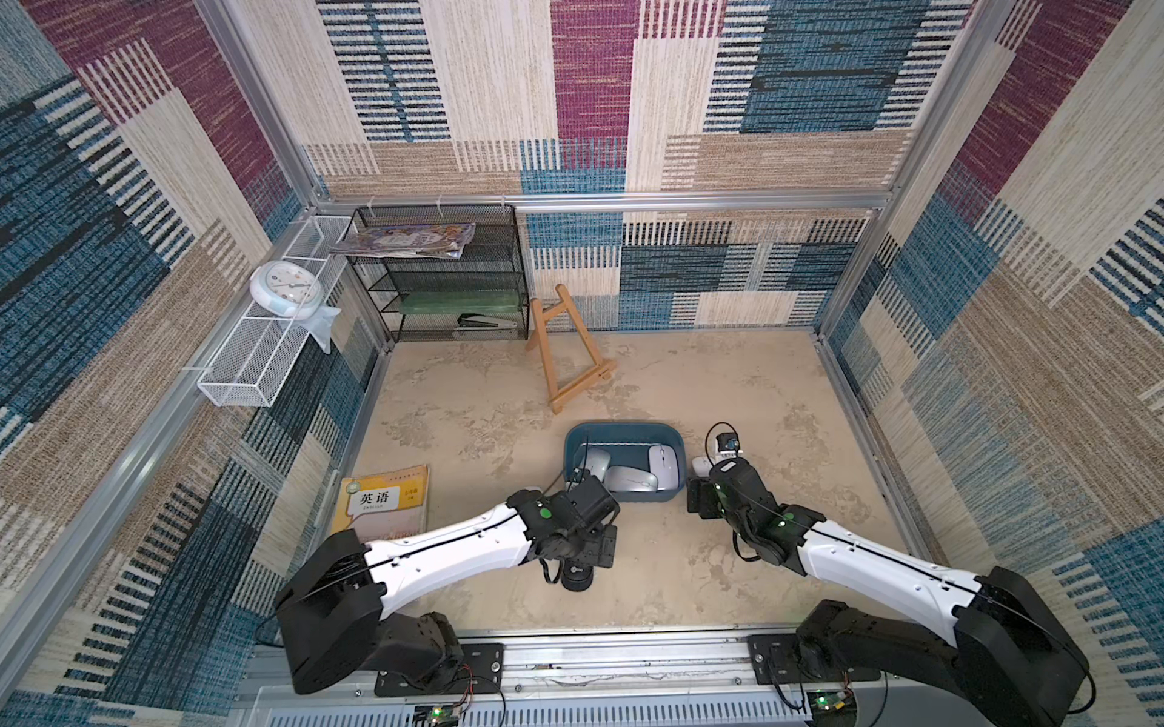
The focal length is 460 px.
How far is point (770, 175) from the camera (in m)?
0.936
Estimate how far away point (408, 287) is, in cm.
112.6
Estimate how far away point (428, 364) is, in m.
1.168
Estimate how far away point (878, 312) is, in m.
1.045
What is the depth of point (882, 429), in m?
1.048
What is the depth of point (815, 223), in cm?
102.8
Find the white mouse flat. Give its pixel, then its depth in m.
(662, 458), 0.961 m
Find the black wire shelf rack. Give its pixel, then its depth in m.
(473, 293), 1.121 m
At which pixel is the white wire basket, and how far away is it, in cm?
(250, 369), 71.1 cm
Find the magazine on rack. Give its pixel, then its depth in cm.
(439, 240), 88.8 cm
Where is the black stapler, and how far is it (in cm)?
(466, 320), 110.7 cm
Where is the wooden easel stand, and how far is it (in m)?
(604, 369), 1.088 m
